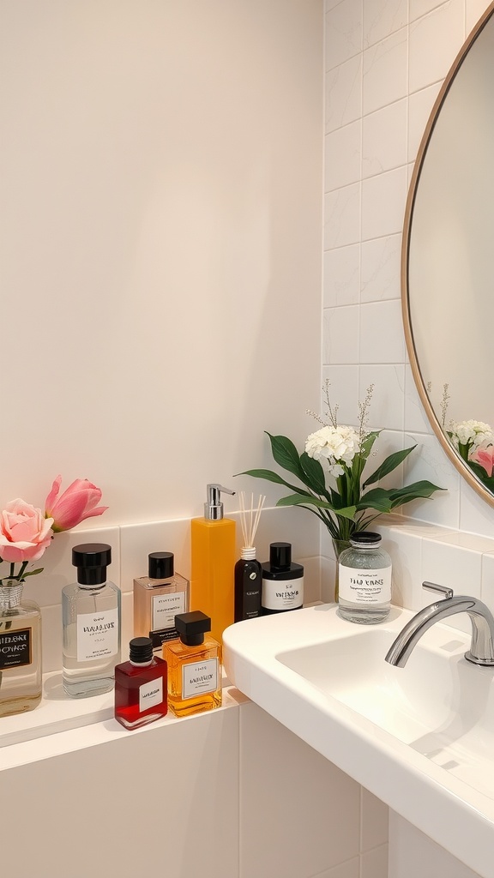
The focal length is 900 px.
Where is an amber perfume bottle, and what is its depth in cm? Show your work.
Pixel: (193, 666)
Edge pixels: (193, 611), (193, 713)
Apparent span = 713 - 611 = 102 px
Real span ~ 10.9 cm
Depth = focal length * real span / apparent span = 900 * 10.9 / 102 = 96.2 cm
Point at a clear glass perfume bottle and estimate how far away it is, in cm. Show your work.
Pixel: (90, 623)
Edge pixels: (86, 695), (93, 543)
Apparent span = sqrt((93 - 86)**2 + (695 - 543)**2) = 152 px
Real span ~ 16.6 cm
Depth = focal length * real span / apparent span = 900 * 16.6 / 152 = 98.3 cm
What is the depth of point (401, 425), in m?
1.13
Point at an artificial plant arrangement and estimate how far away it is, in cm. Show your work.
Pixel: (341, 473)
Edge pixels: (271, 445), (429, 496)
Apparent span = sqrt((429 - 271)**2 + (496 - 445)**2) = 166 px
Real span ~ 20.2 cm
Depth = focal length * real span / apparent span = 900 * 20.2 / 166 = 109.5 cm
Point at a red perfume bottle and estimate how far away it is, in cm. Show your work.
Pixel: (141, 686)
Edge pixels: (137, 728), (144, 637)
Apparent span = sqrt((144 - 137)**2 + (728 - 637)**2) = 91 px
Real span ~ 9.4 cm
Depth = focal length * real span / apparent span = 900 * 9.4 / 91 = 93.0 cm
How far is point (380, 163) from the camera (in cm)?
114.2
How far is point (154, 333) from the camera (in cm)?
109.8
